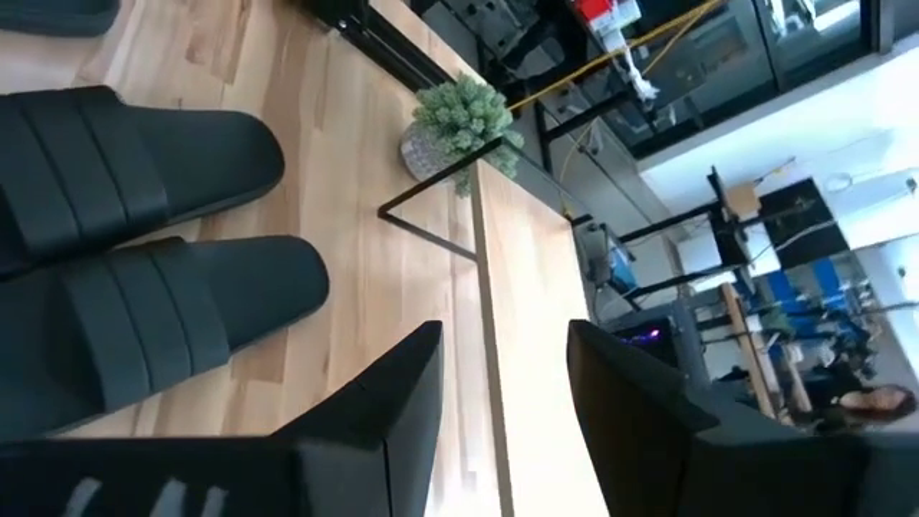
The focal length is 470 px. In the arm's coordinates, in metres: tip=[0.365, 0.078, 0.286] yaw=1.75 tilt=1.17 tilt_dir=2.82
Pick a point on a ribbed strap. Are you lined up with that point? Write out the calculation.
Ribbed strap: at (141, 306)
Spot straight below the gripper: (106, 473)
Offset right in the image ≈ -0.028 m (measured parallel to the ground, though from here the point appears right of the landing spot)
Offset up in the image ≈ 0.082 m
Image right, in the arm's axes = (cos(yaw), sin(yaw)) = (cos(1.75), sin(1.75)) = (-0.178, 0.984)
Image up, in the arm's axes = (-sin(yaw), cos(yaw)) = (-0.984, -0.178)
Move = offset right · image right + offset up · image up = -0.028 · (-0.178, 0.984) + 0.082 · (-0.984, -0.178) = (-0.076, -0.042) m
Goal = tip + move = (0.365, 0.078) + (-0.076, -0.042) = (0.289, 0.036) m
Length of the move = √((-0.076)² + (-0.042)²) = 0.087 m
Lined up (within 0.02 m)? 0.087 ≥ 0.02, so no
